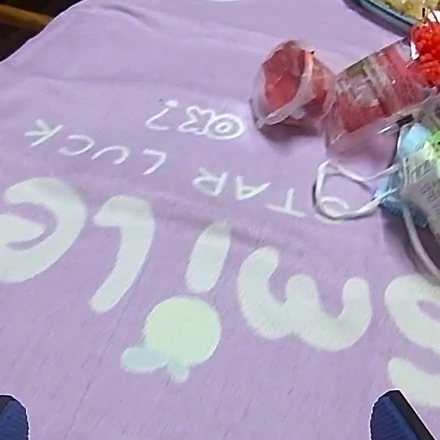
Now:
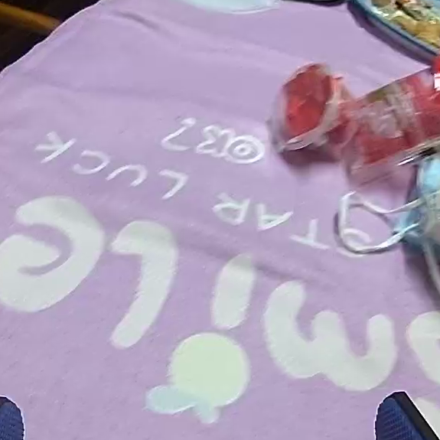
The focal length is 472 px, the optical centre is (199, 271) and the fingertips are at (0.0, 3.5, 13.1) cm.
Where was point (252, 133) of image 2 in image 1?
[233, 111]
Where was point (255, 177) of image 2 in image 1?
[236, 151]
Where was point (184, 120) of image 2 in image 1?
[167, 102]
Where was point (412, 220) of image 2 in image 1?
[391, 185]
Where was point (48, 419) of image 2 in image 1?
[29, 378]
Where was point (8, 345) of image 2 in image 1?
out of view
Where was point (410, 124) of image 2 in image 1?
[385, 93]
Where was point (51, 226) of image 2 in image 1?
[37, 204]
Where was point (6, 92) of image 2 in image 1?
out of view
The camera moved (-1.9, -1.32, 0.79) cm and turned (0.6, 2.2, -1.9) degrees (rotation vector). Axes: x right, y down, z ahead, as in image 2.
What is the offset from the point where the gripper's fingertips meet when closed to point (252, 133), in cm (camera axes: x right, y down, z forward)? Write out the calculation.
Same point in image 1: (233, 111)
Lens distortion: small
With the camera's turn undone = (233, 111) rotated by (-0.6, -2.2, 1.9) degrees = (220, 118)
Shift in x = 220 - 252 = -32 px
Pixels from centre = 220 - 199 = 21 px
Depth = (focal length * move right - pixels from centre * move ahead) / shift = (472 * (-1.9) - 21 * 0.79) / (-32) = (-896.8 - 16.59) / (-32) = -913.39 / (-32) = 28.5 cm
Right of the camera ~ 3.3 cm
Down from the camera ~ -8.6 cm
From the fingertips = (right, down, depth) - fingertips = (3.3, -8.6, 28.5) - (0.0, 3.5, 13.1) = (3.3, -12.1, 15.4) cm
Is that point where the fingertips would close? no
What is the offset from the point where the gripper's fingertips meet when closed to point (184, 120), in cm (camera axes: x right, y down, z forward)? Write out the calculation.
Same point in image 1: (167, 102)
Lens distortion: small
With the camera's turn undone = (167, 102) rotated by (-0.6, -2.2, 1.9) degrees = (154, 106)
Shift in x = 154 - 184 = -30 px
Pixels from centre = 154 - 199 = -45 px
Depth = (focal length * move right - pixels from centre * move ahead) / shift = (472 * (-1.9) - (-45) * 0.79) / (-30) = (-896.8 - (-35.55)) / (-30) = -861.25 / (-30) = 28.7 cm
Right of the camera ~ -0.9 cm
Down from the camera ~ -9.5 cm
From the fingertips = (right, down, depth) - fingertips = (-0.9, -9.5, 28.7) - (0.0, 3.5, 13.1) = (-0.9, -13.0, 15.6) cm
Is that point where the fingertips would close? no
